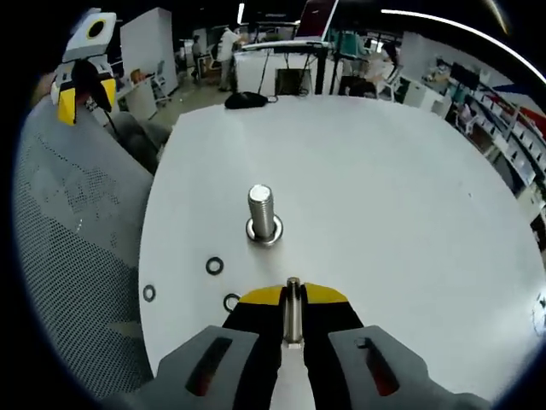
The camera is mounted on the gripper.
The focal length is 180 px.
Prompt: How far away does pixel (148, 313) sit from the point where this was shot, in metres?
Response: 0.122 metres

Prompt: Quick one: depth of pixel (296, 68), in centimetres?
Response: 163.9 centimetres

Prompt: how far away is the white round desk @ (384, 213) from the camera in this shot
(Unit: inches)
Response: 8.2 inches

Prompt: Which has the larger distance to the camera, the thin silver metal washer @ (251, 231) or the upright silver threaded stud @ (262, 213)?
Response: the thin silver metal washer

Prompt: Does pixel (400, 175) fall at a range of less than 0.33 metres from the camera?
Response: yes

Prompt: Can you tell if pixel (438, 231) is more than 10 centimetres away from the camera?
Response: yes

